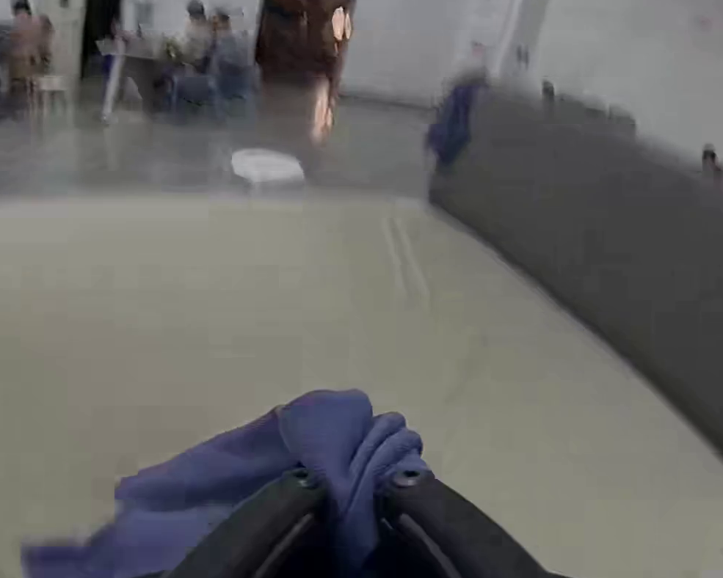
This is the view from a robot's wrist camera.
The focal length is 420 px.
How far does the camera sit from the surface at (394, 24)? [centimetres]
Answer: 657.0 cm
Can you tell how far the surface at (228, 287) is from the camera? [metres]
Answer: 0.877 m
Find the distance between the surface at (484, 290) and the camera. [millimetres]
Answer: 1078 mm
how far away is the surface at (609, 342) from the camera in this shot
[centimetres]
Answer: 96.0 cm
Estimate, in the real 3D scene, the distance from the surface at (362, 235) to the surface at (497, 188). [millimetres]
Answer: 467 mm
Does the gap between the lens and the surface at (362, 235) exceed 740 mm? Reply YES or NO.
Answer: YES
